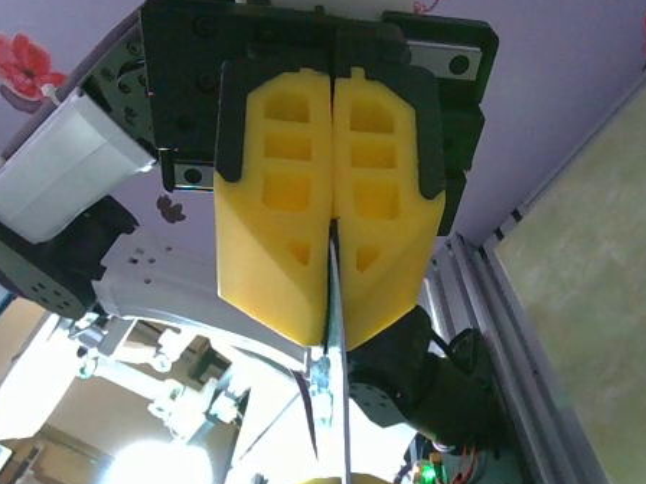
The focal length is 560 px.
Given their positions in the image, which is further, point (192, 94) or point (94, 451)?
point (94, 451)

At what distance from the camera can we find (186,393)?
1.362 meters

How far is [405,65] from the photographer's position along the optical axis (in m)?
0.142

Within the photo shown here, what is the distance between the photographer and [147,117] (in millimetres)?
276

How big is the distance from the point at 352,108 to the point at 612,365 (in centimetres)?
32.7

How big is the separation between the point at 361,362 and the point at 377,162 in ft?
0.925

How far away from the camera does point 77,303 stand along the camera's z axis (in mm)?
406

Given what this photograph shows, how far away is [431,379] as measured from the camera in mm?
427

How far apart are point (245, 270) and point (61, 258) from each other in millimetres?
320

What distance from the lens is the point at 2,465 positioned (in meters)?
3.238

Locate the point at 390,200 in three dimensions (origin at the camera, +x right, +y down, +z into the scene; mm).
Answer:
(15, -9, 126)

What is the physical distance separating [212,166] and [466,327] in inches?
16.94

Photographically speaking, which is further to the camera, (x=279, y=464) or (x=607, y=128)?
(x=279, y=464)

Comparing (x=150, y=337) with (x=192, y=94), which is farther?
(x=150, y=337)

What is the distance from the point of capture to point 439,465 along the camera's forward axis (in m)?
0.459

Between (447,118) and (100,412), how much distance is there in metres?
3.689

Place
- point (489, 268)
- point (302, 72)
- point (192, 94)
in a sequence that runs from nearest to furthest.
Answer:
point (302, 72)
point (192, 94)
point (489, 268)

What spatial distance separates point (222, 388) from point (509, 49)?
39.76 inches

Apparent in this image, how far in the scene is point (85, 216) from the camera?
39.8 centimetres

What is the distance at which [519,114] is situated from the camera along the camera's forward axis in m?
0.670

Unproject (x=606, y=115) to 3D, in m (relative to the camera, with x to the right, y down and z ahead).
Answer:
(0.307, -0.136, 0.611)

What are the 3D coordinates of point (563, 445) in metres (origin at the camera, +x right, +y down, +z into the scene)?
(0.164, 0.139, 0.369)

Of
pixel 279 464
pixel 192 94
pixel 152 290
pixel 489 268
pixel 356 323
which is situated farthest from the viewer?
pixel 279 464
